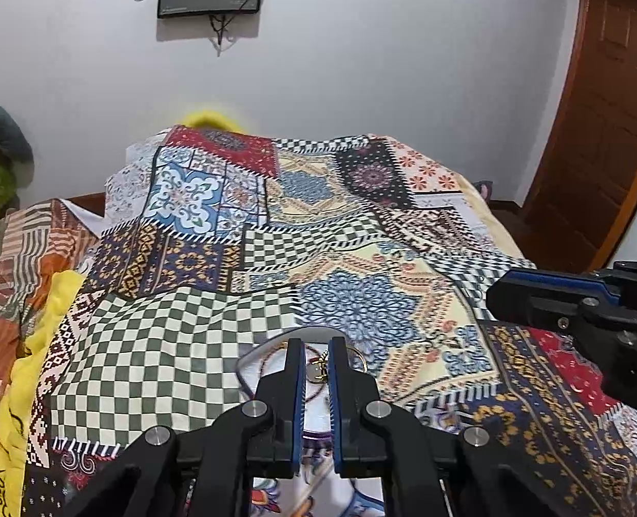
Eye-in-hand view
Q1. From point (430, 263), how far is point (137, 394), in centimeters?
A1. 35.7

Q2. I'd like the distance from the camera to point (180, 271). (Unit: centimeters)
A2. 37.8

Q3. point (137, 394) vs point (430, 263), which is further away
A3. point (430, 263)

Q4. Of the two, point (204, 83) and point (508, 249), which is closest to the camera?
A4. point (508, 249)

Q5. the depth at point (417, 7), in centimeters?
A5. 104.8

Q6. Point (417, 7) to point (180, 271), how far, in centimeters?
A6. 148.2

